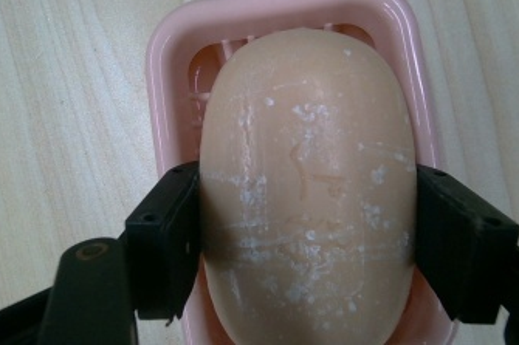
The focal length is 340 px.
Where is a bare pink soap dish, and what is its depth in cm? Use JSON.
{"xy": [352, 6], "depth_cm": 10.4}
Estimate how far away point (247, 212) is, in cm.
7.5
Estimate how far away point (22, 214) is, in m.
0.139
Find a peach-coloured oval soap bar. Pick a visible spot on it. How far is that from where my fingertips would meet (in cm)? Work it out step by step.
Where the fingertips would meet: at (297, 178), depth: about 11.2 cm
Peach-coloured oval soap bar: at (309, 187), depth: about 7.2 cm
Ahead = object depth - fingertip depth = 7.2 - 11.2 = -4.0 cm
Right of the fingertips: about -0.1 cm
Down from the fingertips: about 0.0 cm
Distance = sqrt(ahead^2 + right^2 + down^2) = sqrt((-4.0)^2 + (-0.1)^2 + 0.0^2) = 4.0 cm
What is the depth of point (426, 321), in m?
0.095
